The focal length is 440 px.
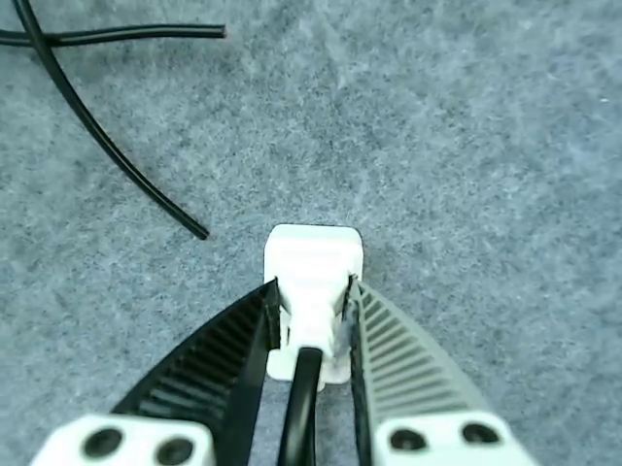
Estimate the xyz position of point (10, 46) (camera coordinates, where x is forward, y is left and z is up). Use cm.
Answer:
(11.3, 7.8, 4.9)

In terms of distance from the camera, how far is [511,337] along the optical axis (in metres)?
0.142

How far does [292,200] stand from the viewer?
0.128m

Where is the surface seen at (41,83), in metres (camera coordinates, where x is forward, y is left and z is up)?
(0.117, 0.072, 0.041)

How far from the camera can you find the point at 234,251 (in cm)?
13.5

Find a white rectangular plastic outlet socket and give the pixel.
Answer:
(313, 254)

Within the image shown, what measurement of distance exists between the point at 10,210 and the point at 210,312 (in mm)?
67

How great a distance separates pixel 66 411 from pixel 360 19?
0.164 metres

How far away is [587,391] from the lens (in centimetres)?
14.9

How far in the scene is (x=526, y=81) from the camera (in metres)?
0.113

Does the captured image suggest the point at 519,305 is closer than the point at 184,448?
No

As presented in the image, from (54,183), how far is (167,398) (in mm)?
79

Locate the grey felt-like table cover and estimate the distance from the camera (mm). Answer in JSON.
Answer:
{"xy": [485, 146], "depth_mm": 120}

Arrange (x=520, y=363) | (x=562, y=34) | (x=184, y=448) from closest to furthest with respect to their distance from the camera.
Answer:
(x=184, y=448), (x=562, y=34), (x=520, y=363)

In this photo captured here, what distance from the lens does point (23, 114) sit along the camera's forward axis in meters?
0.120

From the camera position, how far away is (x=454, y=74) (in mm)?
113

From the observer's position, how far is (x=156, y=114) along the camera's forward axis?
0.120m

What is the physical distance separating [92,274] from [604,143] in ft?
0.507

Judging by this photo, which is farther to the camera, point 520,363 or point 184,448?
point 520,363
